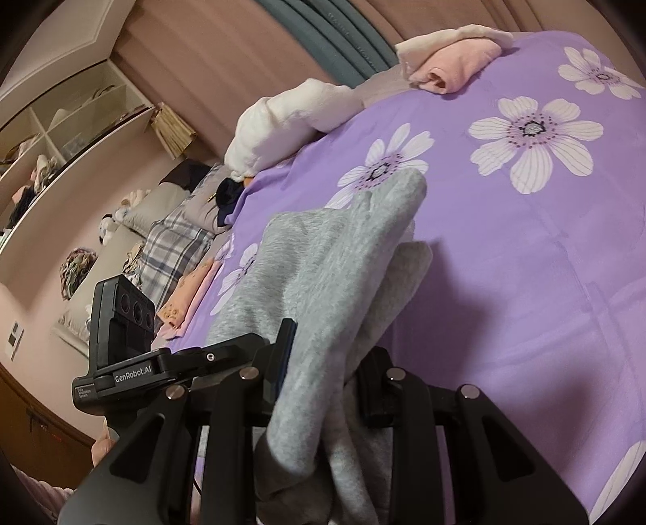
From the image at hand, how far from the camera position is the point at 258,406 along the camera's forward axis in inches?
2.72

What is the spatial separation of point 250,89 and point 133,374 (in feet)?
5.19

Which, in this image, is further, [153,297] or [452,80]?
[153,297]

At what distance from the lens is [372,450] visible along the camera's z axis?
0.07m

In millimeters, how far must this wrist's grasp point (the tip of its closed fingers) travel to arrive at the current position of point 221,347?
69

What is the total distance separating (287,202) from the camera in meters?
0.64

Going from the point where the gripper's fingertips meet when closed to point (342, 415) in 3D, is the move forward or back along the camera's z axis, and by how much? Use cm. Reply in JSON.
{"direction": "back", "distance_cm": 5.3}

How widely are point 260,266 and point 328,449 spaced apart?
0.14m

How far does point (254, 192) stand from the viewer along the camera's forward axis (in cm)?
73.1

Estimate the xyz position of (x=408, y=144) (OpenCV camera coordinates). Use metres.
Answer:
(0.158, -0.225, 0.405)

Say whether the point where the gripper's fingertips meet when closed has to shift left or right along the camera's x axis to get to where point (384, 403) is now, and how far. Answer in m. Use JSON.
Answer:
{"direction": "right", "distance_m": 0.019}

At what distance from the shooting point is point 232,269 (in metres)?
0.60

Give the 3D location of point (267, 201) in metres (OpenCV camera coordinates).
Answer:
(-0.166, -0.185, 0.696)

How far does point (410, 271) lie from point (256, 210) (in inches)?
25.83

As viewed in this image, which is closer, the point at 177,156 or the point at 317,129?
the point at 317,129

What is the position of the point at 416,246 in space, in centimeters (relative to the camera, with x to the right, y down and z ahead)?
(4.5, -0.9, 11.5)

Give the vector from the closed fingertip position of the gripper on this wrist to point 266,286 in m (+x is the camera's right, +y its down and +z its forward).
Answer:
(-0.043, -0.021, 0.046)

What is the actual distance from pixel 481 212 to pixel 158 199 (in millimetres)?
1548

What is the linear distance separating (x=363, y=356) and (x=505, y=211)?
0.650 feet

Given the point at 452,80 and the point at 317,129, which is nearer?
the point at 452,80

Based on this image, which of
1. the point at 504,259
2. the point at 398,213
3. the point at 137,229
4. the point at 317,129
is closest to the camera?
the point at 398,213

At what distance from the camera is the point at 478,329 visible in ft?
0.48

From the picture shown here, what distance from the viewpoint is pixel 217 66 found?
104.4cm

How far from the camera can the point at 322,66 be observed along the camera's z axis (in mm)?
1008

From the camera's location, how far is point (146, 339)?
0.600 ft

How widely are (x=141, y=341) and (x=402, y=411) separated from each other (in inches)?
8.65

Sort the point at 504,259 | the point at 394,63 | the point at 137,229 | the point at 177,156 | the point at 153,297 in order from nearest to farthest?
1. the point at 504,259
2. the point at 153,297
3. the point at 394,63
4. the point at 137,229
5. the point at 177,156
